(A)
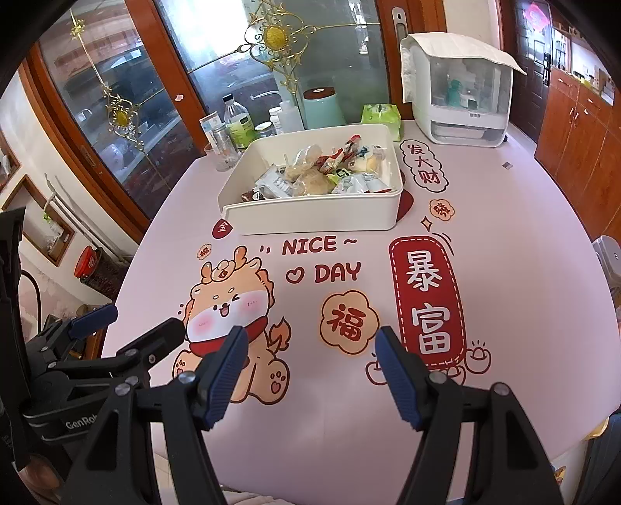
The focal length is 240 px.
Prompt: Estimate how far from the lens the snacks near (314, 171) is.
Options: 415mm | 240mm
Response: 415mm

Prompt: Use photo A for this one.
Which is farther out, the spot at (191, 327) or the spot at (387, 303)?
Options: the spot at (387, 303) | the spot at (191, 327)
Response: the spot at (191, 327)

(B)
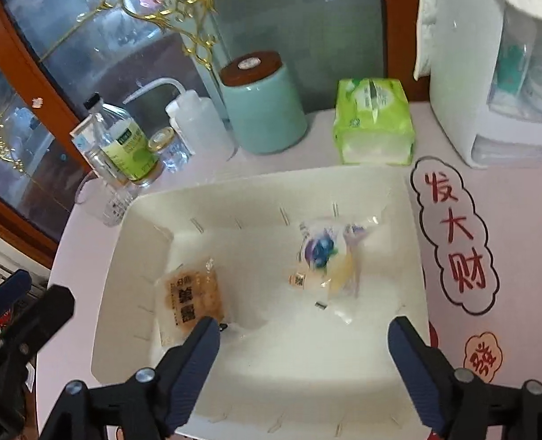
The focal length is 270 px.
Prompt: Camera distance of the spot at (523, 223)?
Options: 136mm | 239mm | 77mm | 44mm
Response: 239mm

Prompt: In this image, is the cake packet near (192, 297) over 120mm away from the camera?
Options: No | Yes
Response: Yes

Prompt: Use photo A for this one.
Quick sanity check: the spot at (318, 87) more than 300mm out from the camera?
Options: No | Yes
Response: Yes

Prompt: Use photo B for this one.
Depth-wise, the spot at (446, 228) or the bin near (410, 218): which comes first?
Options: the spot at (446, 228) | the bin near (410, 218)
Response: the bin near (410, 218)

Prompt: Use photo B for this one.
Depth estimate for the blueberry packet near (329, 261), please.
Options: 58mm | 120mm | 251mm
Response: 251mm

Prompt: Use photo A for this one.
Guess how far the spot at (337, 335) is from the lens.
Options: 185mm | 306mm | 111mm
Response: 306mm

